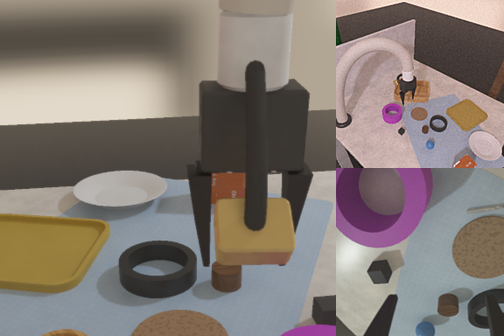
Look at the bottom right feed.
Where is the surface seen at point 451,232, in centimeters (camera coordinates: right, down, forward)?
(3.9, -2.5, 20.0)

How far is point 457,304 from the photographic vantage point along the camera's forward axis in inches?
9.95

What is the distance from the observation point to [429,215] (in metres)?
0.193

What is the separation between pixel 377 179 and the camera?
17.8cm

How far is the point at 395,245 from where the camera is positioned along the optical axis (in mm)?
227

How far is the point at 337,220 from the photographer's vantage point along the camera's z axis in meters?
0.162

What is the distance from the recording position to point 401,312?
12.65 inches

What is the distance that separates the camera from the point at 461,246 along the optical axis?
20.4 centimetres

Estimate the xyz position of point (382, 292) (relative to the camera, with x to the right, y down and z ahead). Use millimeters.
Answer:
(-71, 75, 293)

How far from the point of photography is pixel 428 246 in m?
0.218

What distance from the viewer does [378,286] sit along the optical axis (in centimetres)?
28.4
